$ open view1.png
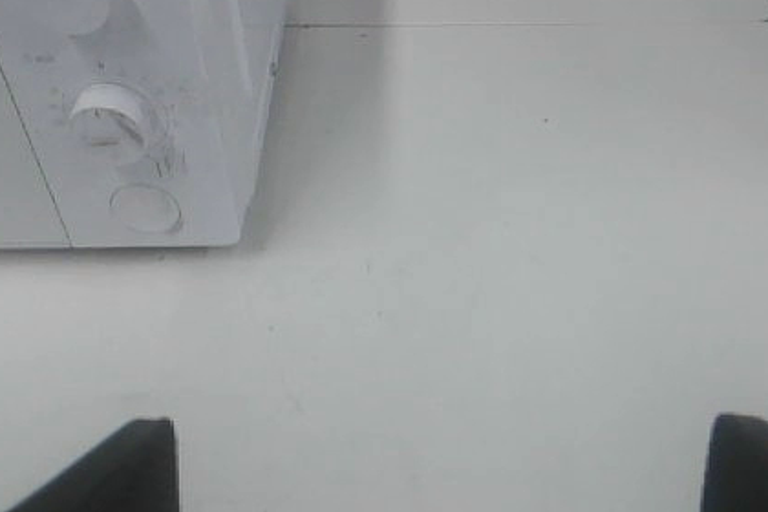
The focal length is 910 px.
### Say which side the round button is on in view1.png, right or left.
Left.

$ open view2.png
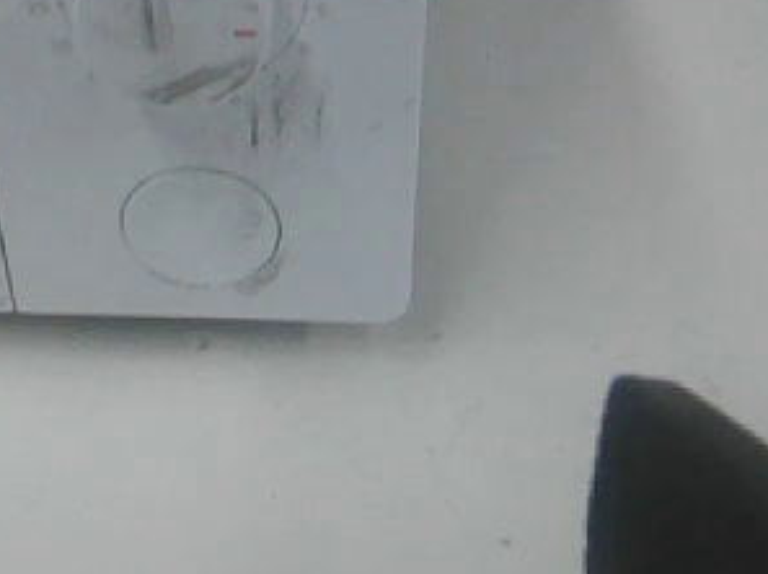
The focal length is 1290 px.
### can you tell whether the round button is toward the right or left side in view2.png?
Left.

